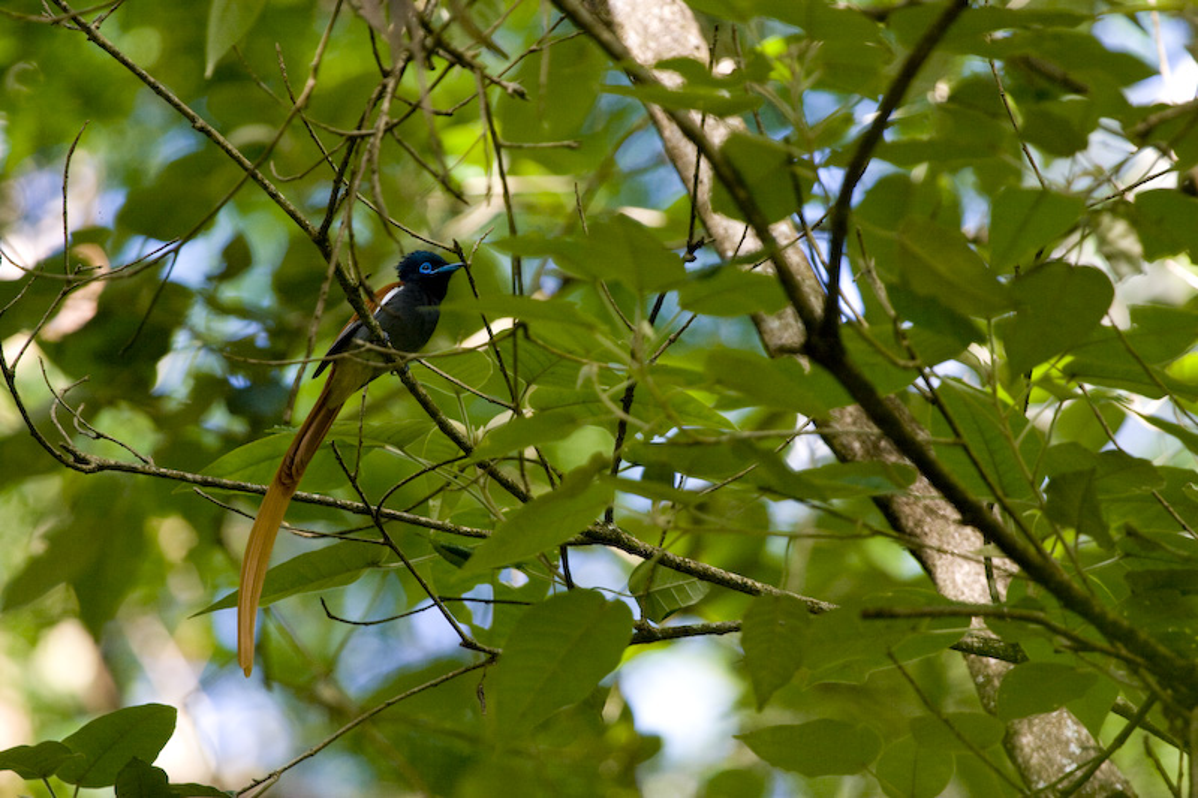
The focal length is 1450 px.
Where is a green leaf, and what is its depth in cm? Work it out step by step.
Position in the image: (313, 572)
Endpoints: (193, 616), (385, 548)
Apparent size = sqrt((385 - 193)**2 + (616 - 548)**2) = 204 px
Actual size ~ 12.9 cm
Depth = focal length * actual size / apparent size = 1450 * 12.9 / 204 = 91.7 cm
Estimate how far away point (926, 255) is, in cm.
61.4
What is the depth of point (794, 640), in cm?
68.5
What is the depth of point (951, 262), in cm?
61.4
